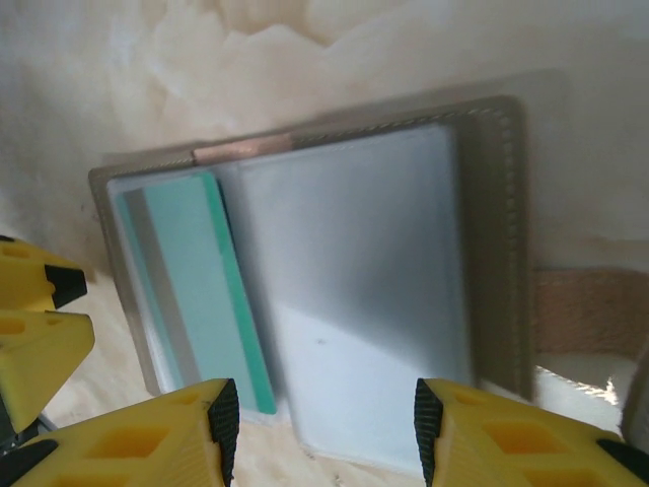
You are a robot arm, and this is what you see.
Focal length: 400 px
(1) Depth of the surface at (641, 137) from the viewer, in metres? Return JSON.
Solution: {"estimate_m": 0.078}
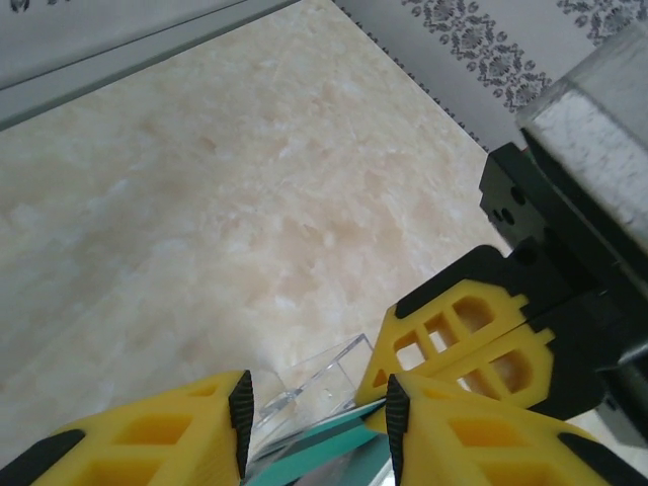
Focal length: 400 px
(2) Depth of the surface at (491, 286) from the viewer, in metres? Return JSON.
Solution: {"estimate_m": 0.120}
